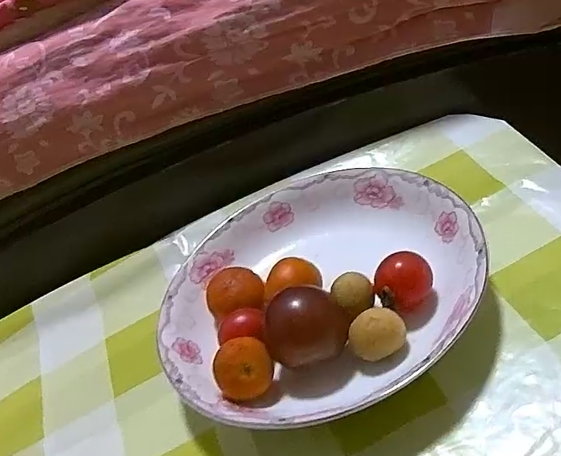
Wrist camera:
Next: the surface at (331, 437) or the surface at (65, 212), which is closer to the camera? surface at (331, 437)
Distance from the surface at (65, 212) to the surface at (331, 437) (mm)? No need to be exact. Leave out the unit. 283
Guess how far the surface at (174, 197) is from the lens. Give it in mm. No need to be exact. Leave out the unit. 433
